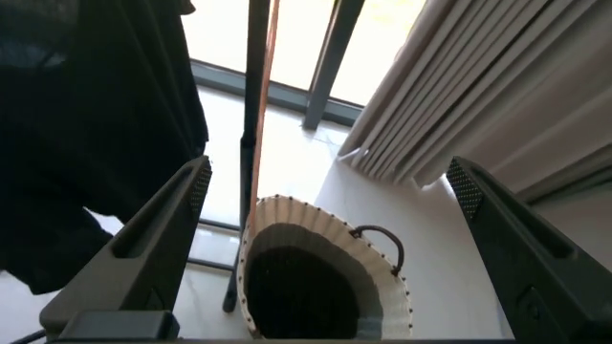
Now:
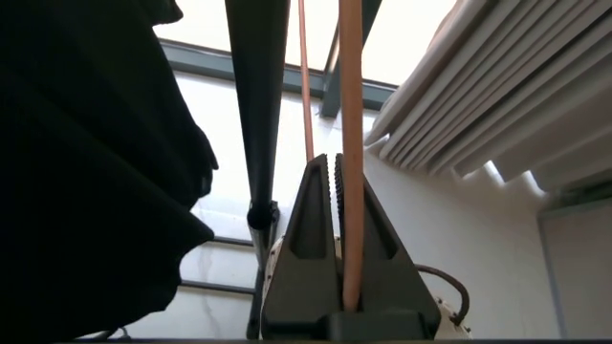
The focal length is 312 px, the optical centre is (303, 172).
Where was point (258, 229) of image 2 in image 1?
[247, 148]
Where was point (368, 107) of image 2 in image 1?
[343, 123]
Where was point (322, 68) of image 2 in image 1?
[307, 88]
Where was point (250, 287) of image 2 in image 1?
[229, 264]
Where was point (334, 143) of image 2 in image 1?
[314, 151]
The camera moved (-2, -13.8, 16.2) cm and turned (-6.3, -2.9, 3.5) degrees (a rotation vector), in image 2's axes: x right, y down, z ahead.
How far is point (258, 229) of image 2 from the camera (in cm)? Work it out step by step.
Same point in image 1: (247, 148)
Lens distortion: small
Corrected for the turn = (247, 148) rotated by (6.3, 2.9, -3.5) degrees = (260, 116)
Shift in y = 116 - 229 = -113 px
Pixels from centre = 116 - 172 = -56 px
Depth = (focal length × move down - pixels from centre × move ahead) / shift = (312 × (-13.8) - (-56) × 16.2) / (-113) = (-4305.6 - (-907.2)) / (-113) = -3398.4 / (-113) = 30.1 cm
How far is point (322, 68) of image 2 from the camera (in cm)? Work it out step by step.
Same point in image 1: (307, 88)
Lens distortion: small
Corrected for the turn = (307, 88) rotated by (6.3, 2.9, -3.5) degrees = (317, 49)
Shift in y = 49 - 68 = -19 px
Pixels from centre = 49 - 172 = -123 px
Depth = (focal length × move down - pixels from centre × move ahead) / shift = (312 × (-13.8) - (-123) × 16.2) / (-19) = (-4305.6 - (-1992.6)) / (-19) = -2313 / (-19) = 121.7 cm
